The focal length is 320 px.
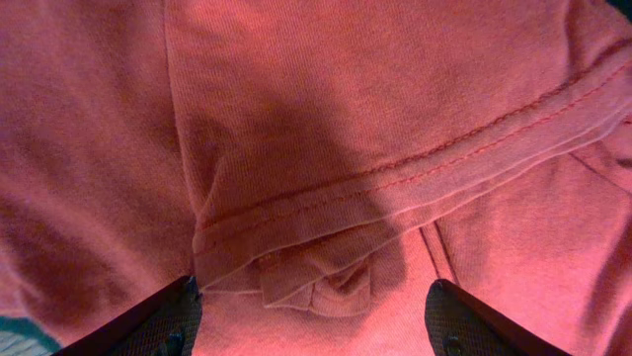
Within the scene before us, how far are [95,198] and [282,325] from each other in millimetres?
73

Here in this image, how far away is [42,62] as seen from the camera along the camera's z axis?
9.7 cm

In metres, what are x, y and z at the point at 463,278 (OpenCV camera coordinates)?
(0.051, 0.034, 0.107)

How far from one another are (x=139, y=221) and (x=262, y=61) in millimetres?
63

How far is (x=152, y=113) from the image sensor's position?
0.323 ft

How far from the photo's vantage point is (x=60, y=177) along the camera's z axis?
0.098 meters

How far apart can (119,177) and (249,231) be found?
0.044 m

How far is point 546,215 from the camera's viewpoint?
0.105 meters

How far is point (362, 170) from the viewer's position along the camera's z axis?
0.336ft

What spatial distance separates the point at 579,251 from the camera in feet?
0.348

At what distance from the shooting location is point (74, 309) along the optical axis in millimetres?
103

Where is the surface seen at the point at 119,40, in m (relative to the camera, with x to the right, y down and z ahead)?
(-0.059, -0.042, 0.097)

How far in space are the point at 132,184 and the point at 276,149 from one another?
46 millimetres

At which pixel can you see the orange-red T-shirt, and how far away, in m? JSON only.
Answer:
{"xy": [326, 120], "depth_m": 0.101}

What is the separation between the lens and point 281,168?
101 mm
